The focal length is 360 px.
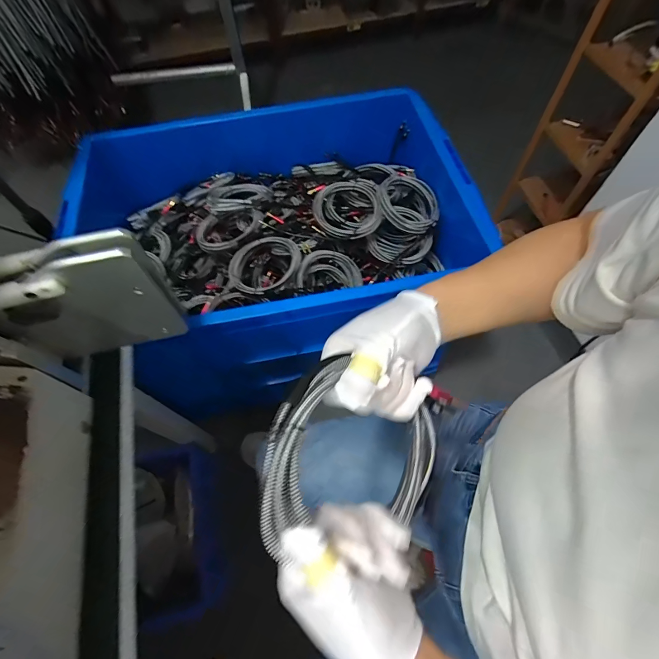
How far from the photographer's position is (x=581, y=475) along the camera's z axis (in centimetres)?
18.8

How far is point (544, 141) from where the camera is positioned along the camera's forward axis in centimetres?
100.9

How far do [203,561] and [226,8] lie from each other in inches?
70.00

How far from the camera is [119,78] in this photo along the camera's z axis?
4.669 ft

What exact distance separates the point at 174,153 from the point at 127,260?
846 millimetres

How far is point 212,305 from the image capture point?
0.731 m

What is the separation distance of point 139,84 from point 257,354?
137.8 cm

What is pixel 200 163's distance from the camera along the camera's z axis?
3.253ft

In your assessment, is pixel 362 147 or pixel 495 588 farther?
pixel 362 147

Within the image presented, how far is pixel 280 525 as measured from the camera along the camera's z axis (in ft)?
0.701

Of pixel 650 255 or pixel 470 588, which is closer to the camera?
pixel 650 255

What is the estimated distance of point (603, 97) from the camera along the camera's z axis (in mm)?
983

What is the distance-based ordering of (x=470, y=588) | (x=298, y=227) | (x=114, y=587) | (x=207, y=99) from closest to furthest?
(x=114, y=587) → (x=470, y=588) → (x=298, y=227) → (x=207, y=99)

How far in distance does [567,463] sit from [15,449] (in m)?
0.349

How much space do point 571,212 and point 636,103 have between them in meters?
0.278

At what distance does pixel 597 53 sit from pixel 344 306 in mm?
834

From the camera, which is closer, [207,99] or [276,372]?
[276,372]

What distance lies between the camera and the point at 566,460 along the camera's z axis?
0.197 meters

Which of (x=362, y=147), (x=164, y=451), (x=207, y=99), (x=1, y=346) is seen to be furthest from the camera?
(x=207, y=99)

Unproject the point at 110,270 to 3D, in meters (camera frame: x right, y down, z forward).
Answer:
(-0.152, -0.041, 0.250)

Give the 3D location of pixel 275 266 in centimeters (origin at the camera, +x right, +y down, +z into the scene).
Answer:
(-12.3, -14.3, 82.4)

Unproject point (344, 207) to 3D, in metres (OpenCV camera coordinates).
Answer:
(0.035, -0.290, 0.858)

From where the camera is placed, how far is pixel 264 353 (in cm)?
75.8
